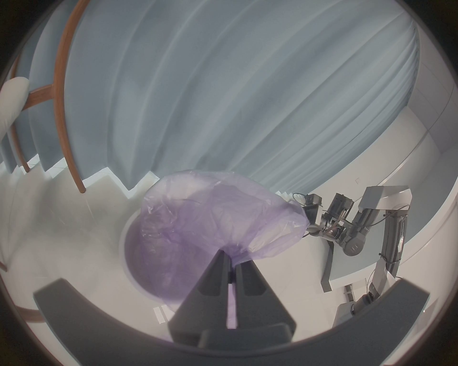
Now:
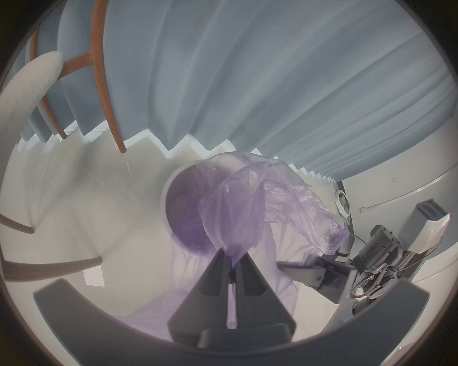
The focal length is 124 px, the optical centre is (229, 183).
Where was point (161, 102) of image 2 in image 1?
[119, 140]
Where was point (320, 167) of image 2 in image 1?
[285, 185]
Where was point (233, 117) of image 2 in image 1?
[192, 152]
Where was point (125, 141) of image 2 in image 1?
[84, 181]
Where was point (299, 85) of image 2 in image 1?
[252, 115]
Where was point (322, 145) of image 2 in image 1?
[283, 166]
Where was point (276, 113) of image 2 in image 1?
[234, 144]
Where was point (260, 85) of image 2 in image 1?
[214, 119]
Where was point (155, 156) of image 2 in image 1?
[115, 196]
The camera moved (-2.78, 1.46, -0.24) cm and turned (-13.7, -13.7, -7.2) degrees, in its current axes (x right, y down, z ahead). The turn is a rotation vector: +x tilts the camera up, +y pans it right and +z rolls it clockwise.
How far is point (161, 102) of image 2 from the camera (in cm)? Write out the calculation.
In image 1: (119, 140)
Lens distortion: too large to triangulate
Depth by eye: about 33.6 cm
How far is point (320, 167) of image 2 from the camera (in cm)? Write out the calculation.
In image 1: (285, 185)
Lens distortion: too large to triangulate
Depth by eye: about 100.3 cm
